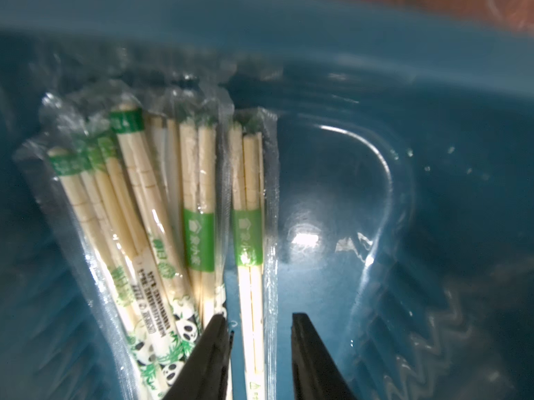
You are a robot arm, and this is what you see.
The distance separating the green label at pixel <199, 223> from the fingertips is 2 inches.
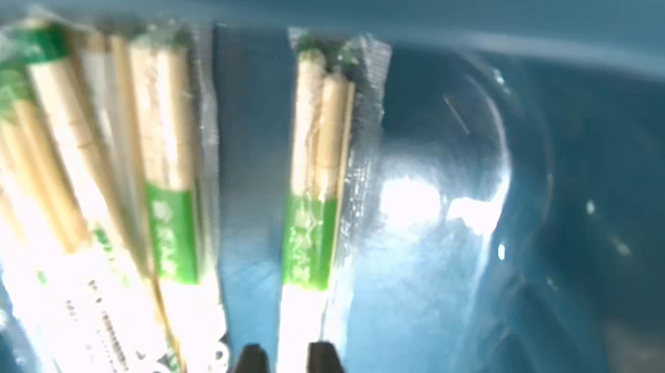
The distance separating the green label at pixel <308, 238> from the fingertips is 1 inch.
